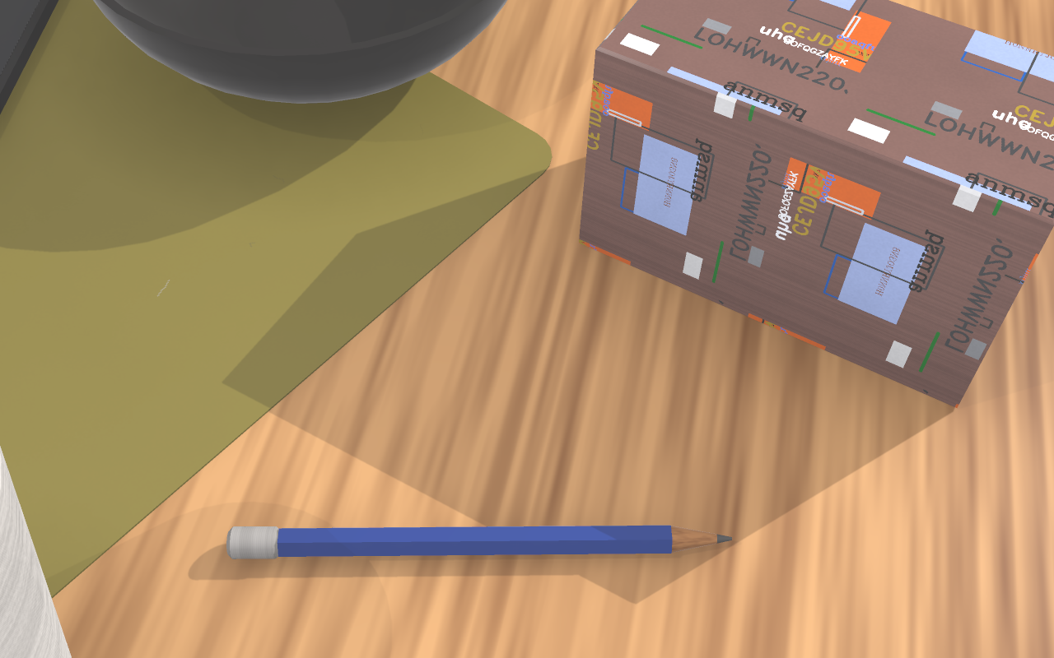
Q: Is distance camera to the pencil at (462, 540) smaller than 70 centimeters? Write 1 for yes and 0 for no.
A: 1
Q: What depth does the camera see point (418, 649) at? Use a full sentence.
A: As far as I can tell, point (418, 649) is 29.3 centimeters from the camera.
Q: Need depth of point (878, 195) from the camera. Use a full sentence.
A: Point (878, 195) appears at a camera distance of 30.2 centimeters.
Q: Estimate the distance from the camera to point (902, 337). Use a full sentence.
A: The distance from the camera to point (902, 337) is 33.1 centimeters.
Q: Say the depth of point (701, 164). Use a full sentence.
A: Relative to the camera, point (701, 164) sits at a depth of 32.5 centimeters.
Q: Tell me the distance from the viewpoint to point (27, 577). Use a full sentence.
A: Looking through the camera, point (27, 577) is about 23.0 centimeters away.
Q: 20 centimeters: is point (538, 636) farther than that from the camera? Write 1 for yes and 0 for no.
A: 1
